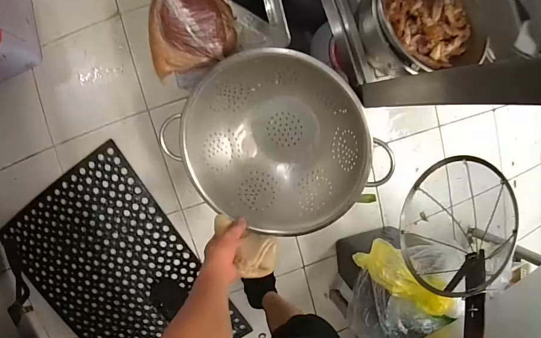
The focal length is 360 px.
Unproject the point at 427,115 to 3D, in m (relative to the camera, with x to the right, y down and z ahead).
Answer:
(0.535, -0.189, 1.153)

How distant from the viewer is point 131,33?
905mm

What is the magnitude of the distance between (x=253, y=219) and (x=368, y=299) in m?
0.374

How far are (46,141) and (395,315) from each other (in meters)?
1.026

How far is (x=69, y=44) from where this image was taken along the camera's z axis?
86.7 centimetres

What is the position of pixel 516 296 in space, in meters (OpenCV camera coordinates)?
(0.613, 0.295, 0.702)

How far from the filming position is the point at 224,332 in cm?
43.9

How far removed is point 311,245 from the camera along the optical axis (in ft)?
3.615

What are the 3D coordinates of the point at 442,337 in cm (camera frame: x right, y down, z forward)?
(41.7, 38.7, 72.4)

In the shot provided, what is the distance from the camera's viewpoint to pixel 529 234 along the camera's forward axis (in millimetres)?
1315

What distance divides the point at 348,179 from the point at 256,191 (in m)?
0.189

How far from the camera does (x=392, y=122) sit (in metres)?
1.172

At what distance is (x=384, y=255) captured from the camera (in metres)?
0.751

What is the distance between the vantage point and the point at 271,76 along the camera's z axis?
0.663 metres

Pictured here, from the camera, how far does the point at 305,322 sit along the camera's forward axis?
67.9 centimetres
